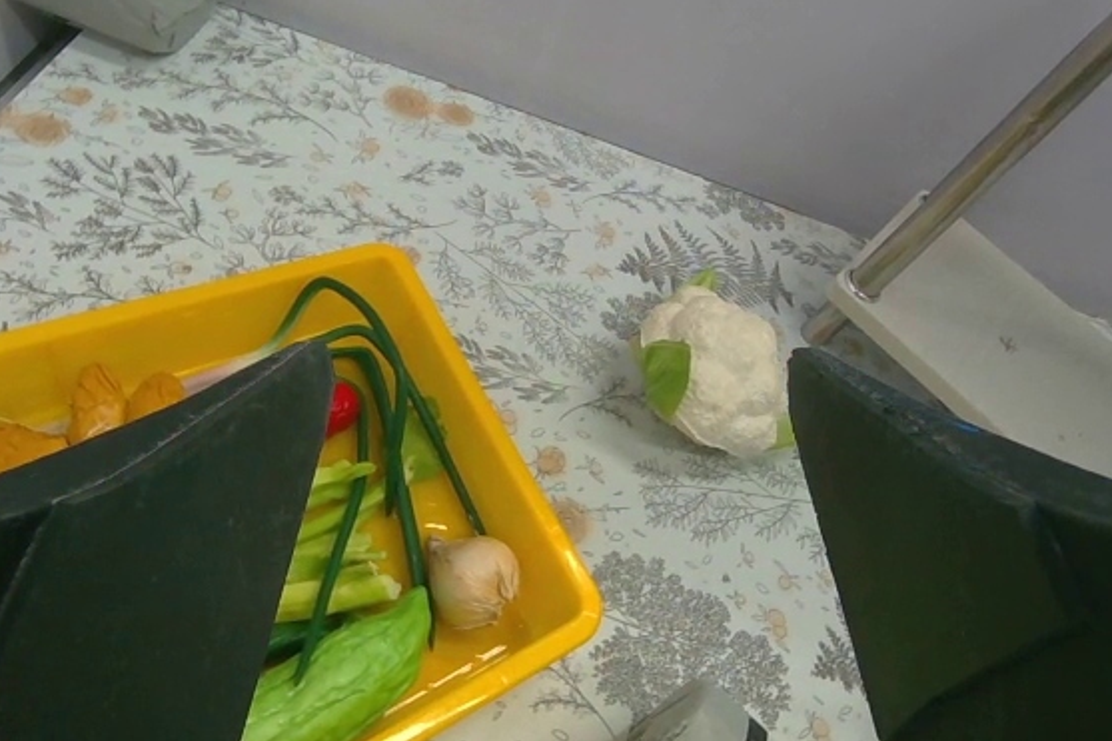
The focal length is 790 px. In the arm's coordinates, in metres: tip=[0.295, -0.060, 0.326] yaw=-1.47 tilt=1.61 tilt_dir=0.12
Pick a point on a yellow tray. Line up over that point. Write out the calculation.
Yellow tray: at (14, 374)
Going straight down, the gripper lands at: (342, 697)
Gap right in the image ≈ -0.176 m
Gap up in the image ≈ 0.119 m
Image right, in the arm's axes = (cos(yaw), sin(yaw)) = (cos(-1.47), sin(-1.47)) = (0.101, -0.995)
Image up, in the arm's axes = (-sin(yaw), cos(yaw)) = (0.995, 0.101)
Move = gap right × image right + gap up × image up = -0.176 × (0.101, -0.995) + 0.119 × (0.995, 0.101) = (0.101, 0.187) m
New position = tip + move = (0.295, -0.060) + (0.101, 0.187) = (0.396, 0.127) m
Length of the move = √(0.101² + 0.187²) = 0.213 m
Lined up already (within 0.02 m)? 0.213 ≥ 0.02, so no
